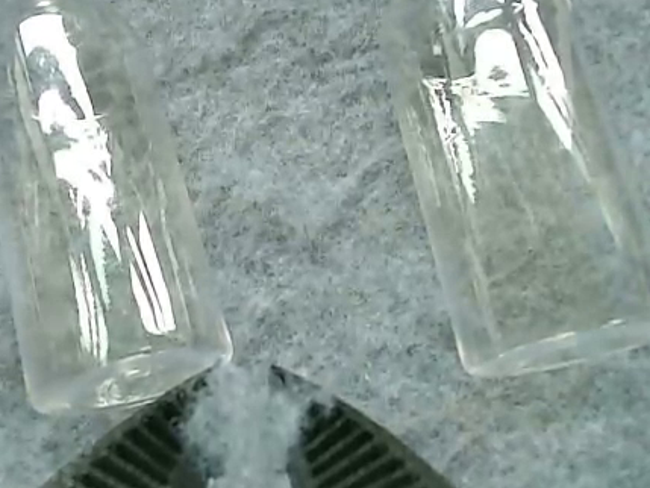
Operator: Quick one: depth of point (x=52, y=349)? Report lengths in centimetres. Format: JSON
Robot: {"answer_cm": 13}
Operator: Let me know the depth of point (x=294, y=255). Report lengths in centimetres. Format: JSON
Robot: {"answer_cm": 17}
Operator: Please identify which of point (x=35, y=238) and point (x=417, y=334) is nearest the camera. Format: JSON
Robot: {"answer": "point (x=35, y=238)"}
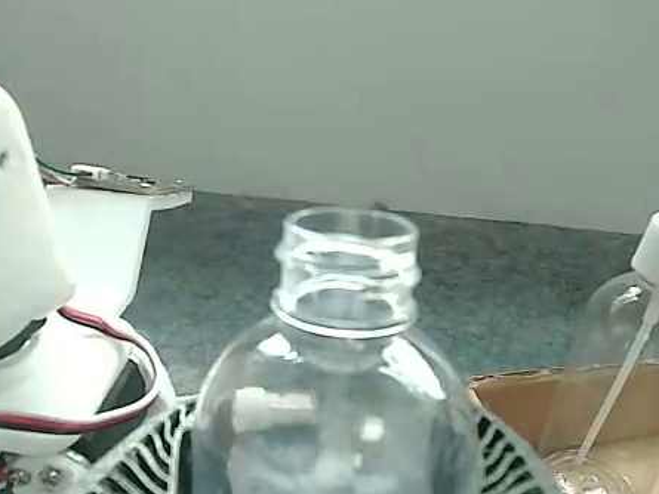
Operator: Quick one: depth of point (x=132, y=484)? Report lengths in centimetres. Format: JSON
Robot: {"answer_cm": 10}
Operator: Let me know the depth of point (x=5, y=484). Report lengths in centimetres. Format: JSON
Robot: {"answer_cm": 16}
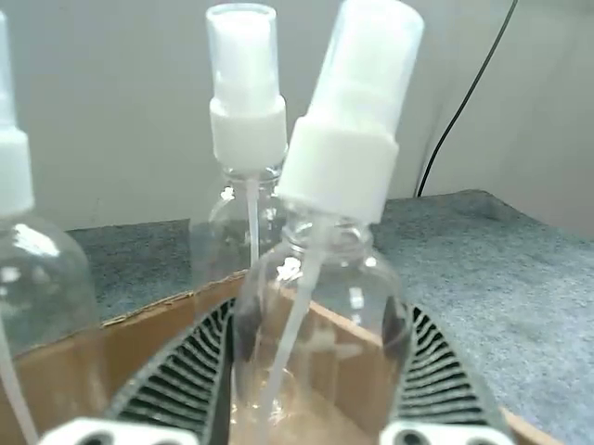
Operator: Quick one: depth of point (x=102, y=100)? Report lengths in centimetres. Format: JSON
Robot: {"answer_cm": 30}
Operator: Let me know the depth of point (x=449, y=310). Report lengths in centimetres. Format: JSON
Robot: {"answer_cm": 25}
